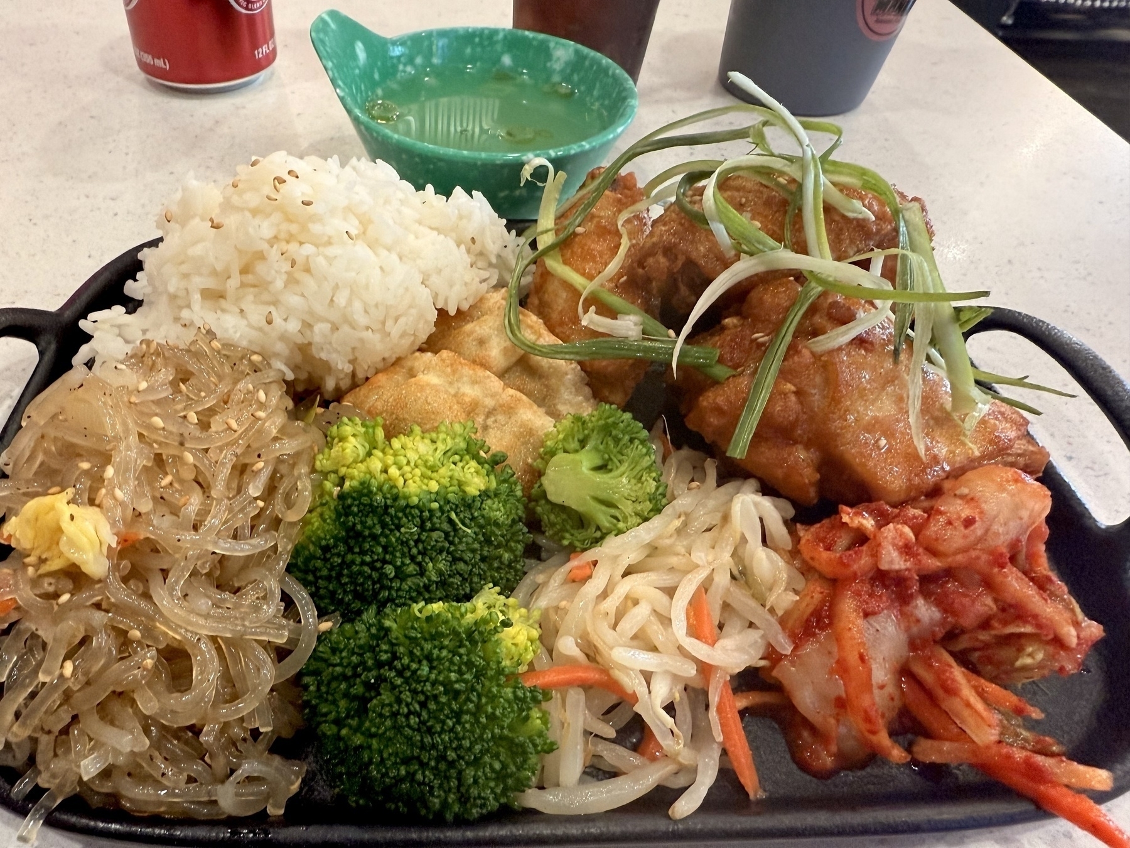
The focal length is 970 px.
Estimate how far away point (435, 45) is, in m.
0.35
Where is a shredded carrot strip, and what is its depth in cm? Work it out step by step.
Pixel: (723, 699)
Endpoints: (696, 590), (753, 796)
Apparent size = √((753 − 696)² + (796 − 590)²) = 214 px
Physical size ≈ 4.8 cm
Distance = focal length × physical size / apparent size = 970 × 4.8 / 214 = 21.8 cm
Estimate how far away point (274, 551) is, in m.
0.22
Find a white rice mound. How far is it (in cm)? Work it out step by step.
Pixel: (311, 267)
Endpoints: (80, 321), (518, 243)
Apparent size = √((518 − 80)² + (321 − 243)²) = 445 px
Physical size ≈ 11.5 cm
Distance = focal length × physical size / apparent size = 970 × 11.5 / 445 = 25.1 cm
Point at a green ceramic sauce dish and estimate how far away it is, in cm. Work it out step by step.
Pixel: (477, 105)
Endpoints: (326, 71), (621, 132)
Apparent size = √((621 − 326)² + (132 − 71)²) = 301 px
Physical size ≈ 10.5 cm
Distance = focal length × physical size / apparent size = 970 × 10.5 / 301 = 33.8 cm
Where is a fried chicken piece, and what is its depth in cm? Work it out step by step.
Pixel: (841, 411)
Endpoints: (682, 370), (1038, 472)
Apparent size = √((1038 − 682)² + (472 − 370)²) = 370 px
Physical size ≈ 9.4 cm
Distance = focal length × physical size / apparent size = 970 × 9.4 / 370 = 24.6 cm
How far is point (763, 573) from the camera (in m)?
0.24
